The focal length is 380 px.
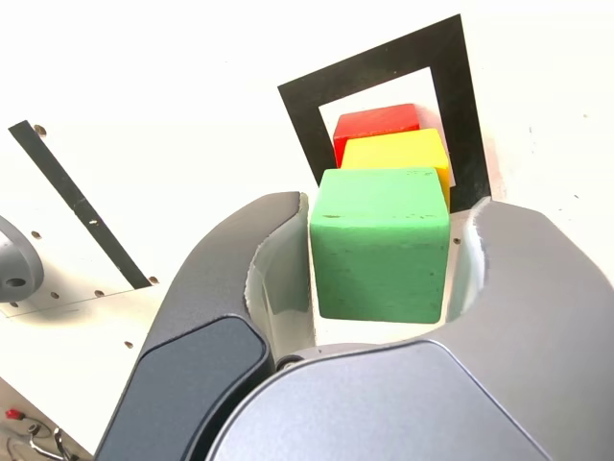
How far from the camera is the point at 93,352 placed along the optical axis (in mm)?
391

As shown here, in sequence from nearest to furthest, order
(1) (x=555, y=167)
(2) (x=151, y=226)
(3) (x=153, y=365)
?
(3) (x=153, y=365) < (1) (x=555, y=167) < (2) (x=151, y=226)

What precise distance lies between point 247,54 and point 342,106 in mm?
59

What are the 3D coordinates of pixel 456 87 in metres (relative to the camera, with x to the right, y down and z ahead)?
(0.079, -0.074, 0.193)

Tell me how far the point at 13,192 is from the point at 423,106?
11.97 inches

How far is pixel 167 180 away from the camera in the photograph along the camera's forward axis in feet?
0.839

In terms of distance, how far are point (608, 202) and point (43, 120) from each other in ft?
1.161

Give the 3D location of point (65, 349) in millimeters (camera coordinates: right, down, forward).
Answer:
(-254, 126, 396)

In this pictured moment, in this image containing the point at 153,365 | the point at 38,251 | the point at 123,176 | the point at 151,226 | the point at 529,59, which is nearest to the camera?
the point at 153,365

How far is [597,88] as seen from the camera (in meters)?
0.182

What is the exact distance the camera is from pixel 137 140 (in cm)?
24.3

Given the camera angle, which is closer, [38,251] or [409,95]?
[409,95]

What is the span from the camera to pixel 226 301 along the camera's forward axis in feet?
0.249

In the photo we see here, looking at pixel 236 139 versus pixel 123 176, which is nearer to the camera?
pixel 236 139

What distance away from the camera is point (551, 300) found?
0.217 ft

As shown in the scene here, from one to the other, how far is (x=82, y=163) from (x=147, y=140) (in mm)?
59

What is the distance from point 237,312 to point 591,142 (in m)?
0.215

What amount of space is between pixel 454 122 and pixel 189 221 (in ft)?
0.611

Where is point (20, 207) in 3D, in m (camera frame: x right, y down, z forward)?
(-0.225, -0.018, 0.295)

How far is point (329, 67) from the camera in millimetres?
199

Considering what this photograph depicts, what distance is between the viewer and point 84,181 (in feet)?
0.883

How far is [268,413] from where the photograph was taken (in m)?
0.054
